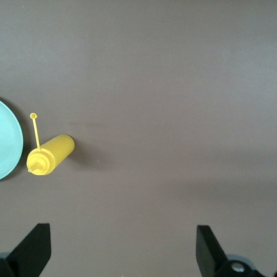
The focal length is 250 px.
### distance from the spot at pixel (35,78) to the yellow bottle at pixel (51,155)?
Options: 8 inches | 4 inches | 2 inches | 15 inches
8 inches

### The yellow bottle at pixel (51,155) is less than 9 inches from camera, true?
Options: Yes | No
No

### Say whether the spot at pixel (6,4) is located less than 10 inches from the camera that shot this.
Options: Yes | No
No

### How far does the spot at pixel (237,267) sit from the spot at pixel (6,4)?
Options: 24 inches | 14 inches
24 inches

